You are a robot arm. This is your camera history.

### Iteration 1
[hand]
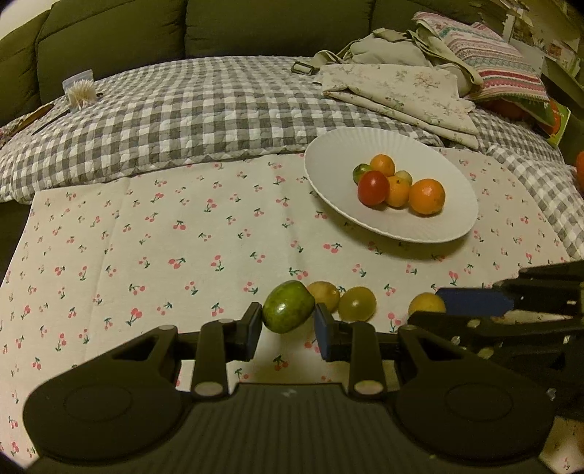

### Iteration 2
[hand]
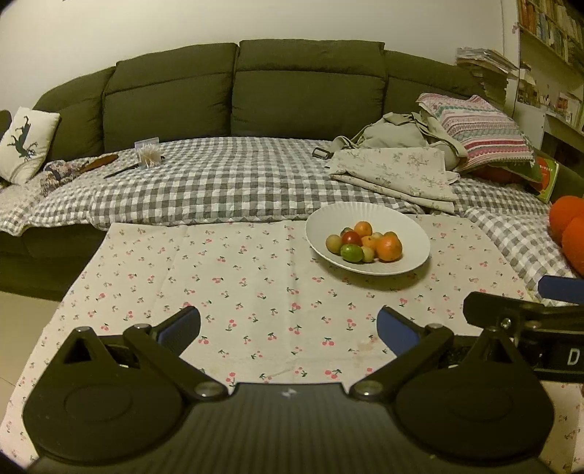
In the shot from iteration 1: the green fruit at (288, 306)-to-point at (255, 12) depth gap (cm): 42.7
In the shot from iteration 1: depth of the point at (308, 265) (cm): 24.8
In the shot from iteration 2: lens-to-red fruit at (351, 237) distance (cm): 42.0
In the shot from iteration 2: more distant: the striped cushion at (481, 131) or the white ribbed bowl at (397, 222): striped cushion
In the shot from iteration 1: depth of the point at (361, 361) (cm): 7.5
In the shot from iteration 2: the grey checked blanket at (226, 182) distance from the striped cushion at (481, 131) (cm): 72.2
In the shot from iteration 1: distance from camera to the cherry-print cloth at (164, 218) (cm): 27.7
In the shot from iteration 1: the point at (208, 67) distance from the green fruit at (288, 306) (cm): 63.7
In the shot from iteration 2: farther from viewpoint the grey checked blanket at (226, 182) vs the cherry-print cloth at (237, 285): grey checked blanket
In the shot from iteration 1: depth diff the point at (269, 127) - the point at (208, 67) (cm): -18.9
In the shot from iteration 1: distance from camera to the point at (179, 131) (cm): 32.4
